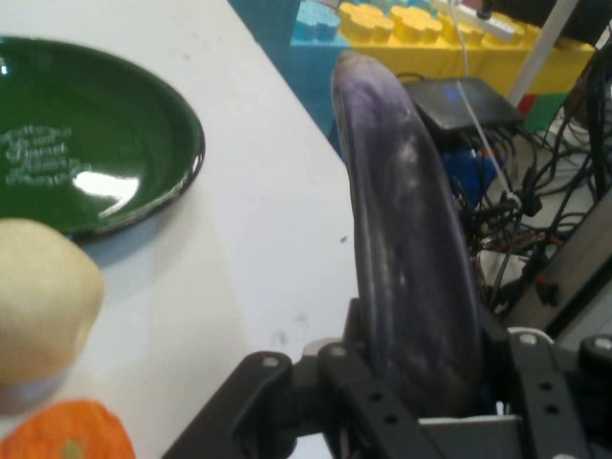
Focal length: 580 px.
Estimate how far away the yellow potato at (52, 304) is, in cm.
27.2
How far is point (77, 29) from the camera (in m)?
0.543
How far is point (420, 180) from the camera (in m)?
0.164
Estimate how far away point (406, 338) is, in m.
0.152
